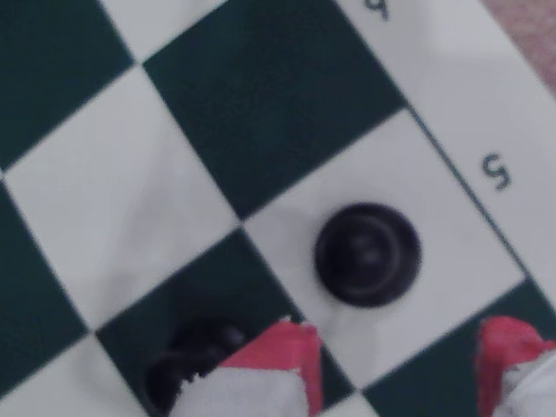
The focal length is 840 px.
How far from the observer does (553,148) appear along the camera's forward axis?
0.145 meters

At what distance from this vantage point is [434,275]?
0.484 feet

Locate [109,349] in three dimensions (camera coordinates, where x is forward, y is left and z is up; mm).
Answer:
(158, 34, -27)

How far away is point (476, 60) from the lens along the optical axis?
0.148m

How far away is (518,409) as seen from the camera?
0.093 m

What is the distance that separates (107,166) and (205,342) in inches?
1.59

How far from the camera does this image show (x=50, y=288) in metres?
0.161

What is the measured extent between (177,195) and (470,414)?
68mm

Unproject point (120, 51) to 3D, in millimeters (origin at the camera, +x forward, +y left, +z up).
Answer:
(160, 32, 31)

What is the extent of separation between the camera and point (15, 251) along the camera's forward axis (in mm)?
162

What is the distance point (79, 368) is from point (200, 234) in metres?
0.038

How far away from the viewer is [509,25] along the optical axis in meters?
0.147

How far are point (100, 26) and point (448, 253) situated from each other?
3.21 inches

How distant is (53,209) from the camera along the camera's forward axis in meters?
0.161

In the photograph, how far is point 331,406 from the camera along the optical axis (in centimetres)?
15.0

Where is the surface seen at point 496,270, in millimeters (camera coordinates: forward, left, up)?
(145, -39, -11)

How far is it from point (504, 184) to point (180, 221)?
60 millimetres

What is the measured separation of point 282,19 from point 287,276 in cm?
4.8
